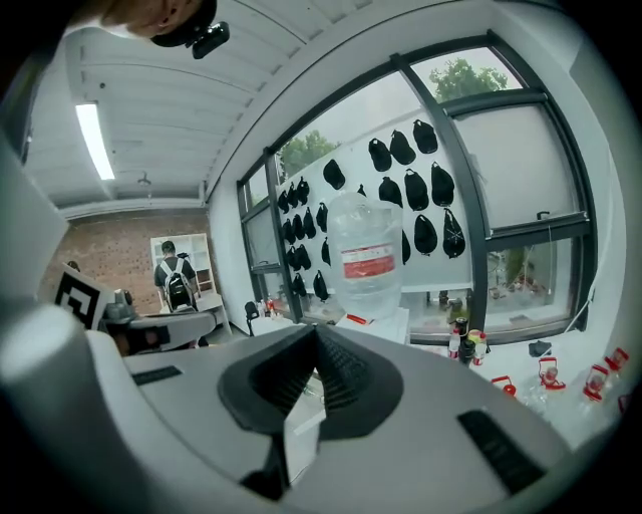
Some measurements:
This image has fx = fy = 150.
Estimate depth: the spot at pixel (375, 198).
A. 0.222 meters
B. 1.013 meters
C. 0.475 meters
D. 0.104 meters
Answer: B
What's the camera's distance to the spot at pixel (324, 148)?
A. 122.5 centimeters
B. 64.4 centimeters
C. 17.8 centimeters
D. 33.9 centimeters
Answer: A
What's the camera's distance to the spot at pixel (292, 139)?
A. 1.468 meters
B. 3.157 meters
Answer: A
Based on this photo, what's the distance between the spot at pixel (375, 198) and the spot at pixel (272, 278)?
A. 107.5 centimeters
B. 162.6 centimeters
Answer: B
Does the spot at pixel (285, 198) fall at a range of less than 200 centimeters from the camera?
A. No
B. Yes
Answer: B
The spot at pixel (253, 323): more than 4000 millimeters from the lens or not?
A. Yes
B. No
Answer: B
